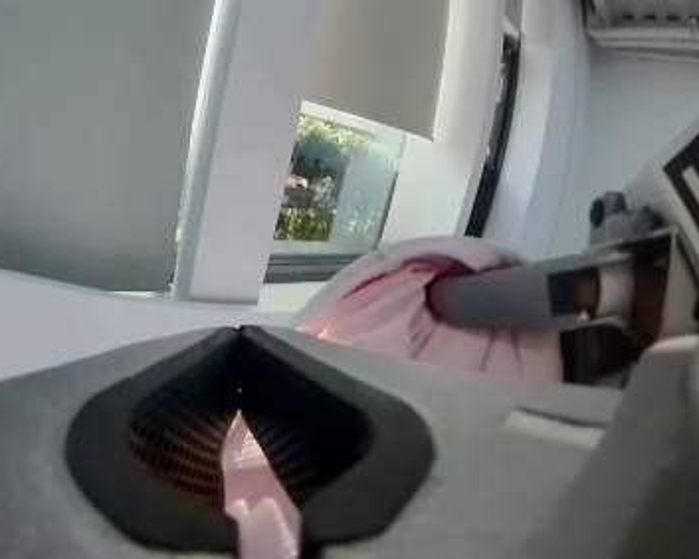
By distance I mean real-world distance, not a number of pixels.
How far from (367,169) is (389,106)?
377 millimetres

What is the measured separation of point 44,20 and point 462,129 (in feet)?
4.773

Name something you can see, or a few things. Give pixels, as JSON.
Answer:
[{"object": "cloth", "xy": [260, 534]}]

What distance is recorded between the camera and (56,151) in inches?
16.42

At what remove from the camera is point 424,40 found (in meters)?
0.995

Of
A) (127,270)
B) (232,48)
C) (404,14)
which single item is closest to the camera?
(232,48)

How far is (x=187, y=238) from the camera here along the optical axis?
0.683 meters

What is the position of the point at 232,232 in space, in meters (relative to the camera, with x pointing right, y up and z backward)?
(-0.272, 0.103, -0.670)

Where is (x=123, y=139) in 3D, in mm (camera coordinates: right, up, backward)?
(-524, 311, -512)

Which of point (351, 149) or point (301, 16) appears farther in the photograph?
point (351, 149)

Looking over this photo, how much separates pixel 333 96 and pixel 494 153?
142.3 cm

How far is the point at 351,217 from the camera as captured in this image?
144.5 centimetres

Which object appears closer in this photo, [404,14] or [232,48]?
[232,48]

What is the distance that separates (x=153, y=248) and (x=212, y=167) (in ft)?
1.080

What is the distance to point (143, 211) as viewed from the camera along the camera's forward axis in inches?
24.96

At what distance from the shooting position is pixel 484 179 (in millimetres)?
1963

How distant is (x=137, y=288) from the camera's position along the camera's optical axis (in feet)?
2.376

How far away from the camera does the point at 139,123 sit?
51.9cm
